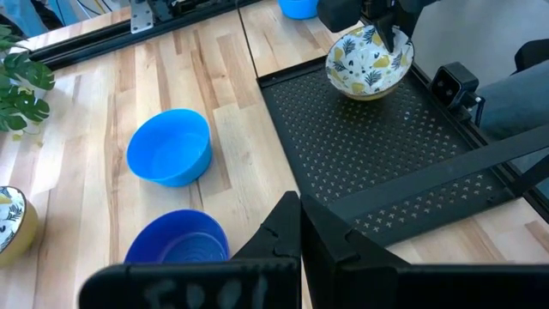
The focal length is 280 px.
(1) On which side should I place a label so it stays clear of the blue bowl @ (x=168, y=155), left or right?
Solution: Right
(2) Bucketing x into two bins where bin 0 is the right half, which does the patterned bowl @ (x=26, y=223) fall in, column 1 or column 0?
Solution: Column 1
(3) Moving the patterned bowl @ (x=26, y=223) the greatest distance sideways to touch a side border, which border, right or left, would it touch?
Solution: Right
